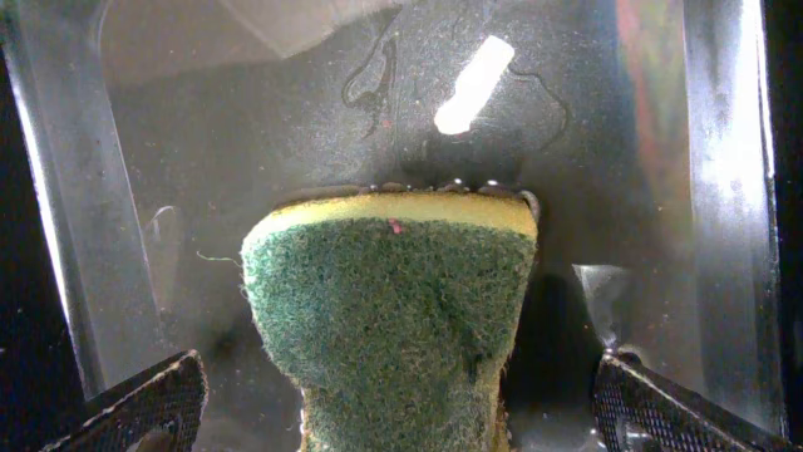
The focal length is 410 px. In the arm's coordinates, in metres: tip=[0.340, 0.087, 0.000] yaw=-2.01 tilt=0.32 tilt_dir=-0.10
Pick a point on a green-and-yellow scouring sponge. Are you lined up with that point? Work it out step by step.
Green-and-yellow scouring sponge: pixel (390, 328)
Where the gripper would land: (397, 374)
Offset right in the picture ≈ 0.000 m
Offset up in the picture ≈ 0.018 m
Picture right, in the arm's axes = (cos(yaw), sin(yaw)) = (cos(-2.01), sin(-2.01)) = (-0.425, -0.905)
Picture up, in the arm's axes = (-sin(yaw), cos(yaw)) = (0.905, -0.425)
Move = offset right × picture right + offset up × picture up = 0.000 × (-0.425, -0.905) + 0.018 × (0.905, -0.425) = (0.016, -0.008) m
Goal = tip + move = (0.340, 0.087) + (0.016, -0.008) = (0.356, 0.079) m
Distance to move = √(0.016² + (-0.008)²) = 0.018 m
Lined up (within 0.02 m)? 0.018 < 0.02, so yes
